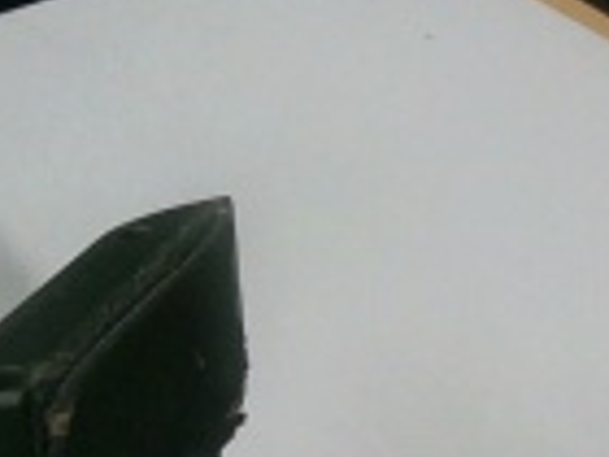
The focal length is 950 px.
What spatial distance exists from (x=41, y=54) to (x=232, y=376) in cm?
52.4

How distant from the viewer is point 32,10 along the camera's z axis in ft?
2.054

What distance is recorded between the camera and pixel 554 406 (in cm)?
35.7

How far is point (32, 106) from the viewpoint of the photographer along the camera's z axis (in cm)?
54.9

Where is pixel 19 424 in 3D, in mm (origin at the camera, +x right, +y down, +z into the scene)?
(-18, 13, 67)

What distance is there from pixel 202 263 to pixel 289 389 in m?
0.302

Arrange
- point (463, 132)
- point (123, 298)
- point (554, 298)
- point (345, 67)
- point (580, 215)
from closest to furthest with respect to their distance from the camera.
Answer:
point (123, 298), point (554, 298), point (580, 215), point (463, 132), point (345, 67)

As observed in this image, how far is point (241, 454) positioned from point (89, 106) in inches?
9.78

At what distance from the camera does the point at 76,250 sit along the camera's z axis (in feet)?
1.505

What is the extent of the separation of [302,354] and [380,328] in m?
0.034

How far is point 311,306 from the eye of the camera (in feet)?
1.359

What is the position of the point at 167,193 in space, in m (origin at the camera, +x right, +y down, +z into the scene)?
(-0.062, -0.017, 0.481)

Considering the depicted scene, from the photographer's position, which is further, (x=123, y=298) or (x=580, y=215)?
(x=580, y=215)

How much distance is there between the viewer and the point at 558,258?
0.415m

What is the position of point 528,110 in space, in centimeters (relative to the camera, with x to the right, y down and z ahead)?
(12.1, -6.4, 49.9)

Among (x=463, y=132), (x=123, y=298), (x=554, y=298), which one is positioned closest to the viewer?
(x=123, y=298)

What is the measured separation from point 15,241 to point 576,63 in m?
0.306

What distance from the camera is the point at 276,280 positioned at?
1.407ft

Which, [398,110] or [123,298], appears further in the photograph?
[398,110]

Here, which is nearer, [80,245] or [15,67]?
[80,245]

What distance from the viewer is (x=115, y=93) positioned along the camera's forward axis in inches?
21.60

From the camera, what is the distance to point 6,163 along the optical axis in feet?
1.681

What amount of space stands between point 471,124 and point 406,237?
0.092 metres
